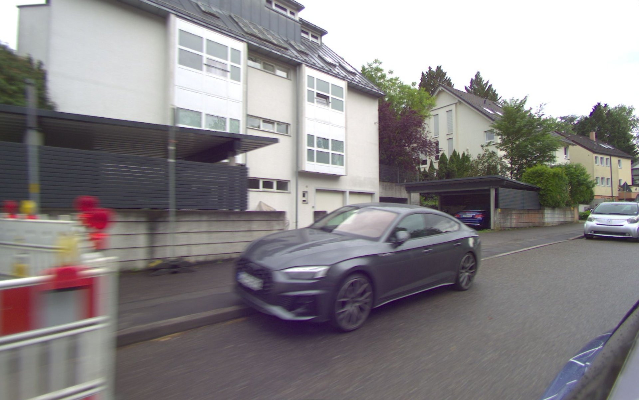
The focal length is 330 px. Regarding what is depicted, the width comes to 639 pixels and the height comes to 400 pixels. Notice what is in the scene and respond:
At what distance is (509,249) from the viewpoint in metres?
9.91

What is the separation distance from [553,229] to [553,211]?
4871 millimetres

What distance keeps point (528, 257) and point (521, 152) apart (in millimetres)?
16807

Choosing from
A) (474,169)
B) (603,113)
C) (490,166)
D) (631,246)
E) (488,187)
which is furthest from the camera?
(603,113)

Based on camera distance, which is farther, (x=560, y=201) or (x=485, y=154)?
(x=485, y=154)

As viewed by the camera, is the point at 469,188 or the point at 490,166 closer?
the point at 469,188

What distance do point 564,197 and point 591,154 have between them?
108 ft

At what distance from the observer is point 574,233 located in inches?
545

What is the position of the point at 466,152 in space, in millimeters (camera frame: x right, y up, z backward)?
(13659, 3762, -29899)

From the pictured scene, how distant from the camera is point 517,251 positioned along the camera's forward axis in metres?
9.77

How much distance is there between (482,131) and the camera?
3072 cm

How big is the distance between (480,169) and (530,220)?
8.83 m

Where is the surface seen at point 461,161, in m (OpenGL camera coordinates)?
(13.25, 3.05, -29.98)

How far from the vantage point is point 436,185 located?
1938 cm

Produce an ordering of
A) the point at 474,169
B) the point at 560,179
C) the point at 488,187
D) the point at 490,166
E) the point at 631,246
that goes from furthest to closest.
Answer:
the point at 474,169, the point at 490,166, the point at 560,179, the point at 488,187, the point at 631,246

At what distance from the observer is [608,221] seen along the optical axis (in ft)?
42.0

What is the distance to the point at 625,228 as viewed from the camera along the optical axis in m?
12.4

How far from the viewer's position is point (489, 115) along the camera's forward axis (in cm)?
2968

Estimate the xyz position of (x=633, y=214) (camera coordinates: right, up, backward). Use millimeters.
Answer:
(12224, -660, -12702)

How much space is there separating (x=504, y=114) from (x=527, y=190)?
8089mm

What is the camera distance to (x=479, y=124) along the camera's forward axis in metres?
31.0

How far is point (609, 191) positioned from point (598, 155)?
5016 millimetres

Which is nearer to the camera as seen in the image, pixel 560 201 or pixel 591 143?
pixel 560 201
